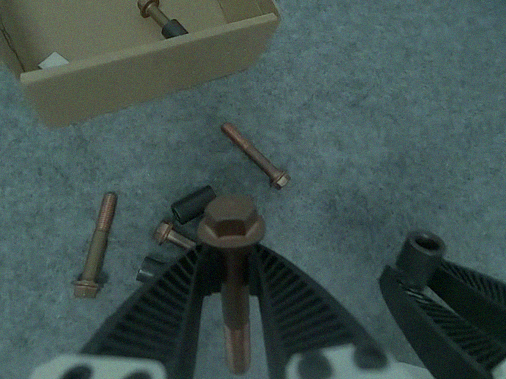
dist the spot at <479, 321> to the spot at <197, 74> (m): 0.258
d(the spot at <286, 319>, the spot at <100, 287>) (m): 0.204
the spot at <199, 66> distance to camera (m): 0.289
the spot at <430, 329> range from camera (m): 0.149
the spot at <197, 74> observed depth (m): 0.300
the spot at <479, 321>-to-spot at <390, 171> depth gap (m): 0.187
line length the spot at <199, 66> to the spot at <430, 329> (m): 0.241
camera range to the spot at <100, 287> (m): 0.254
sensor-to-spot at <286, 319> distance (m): 0.091
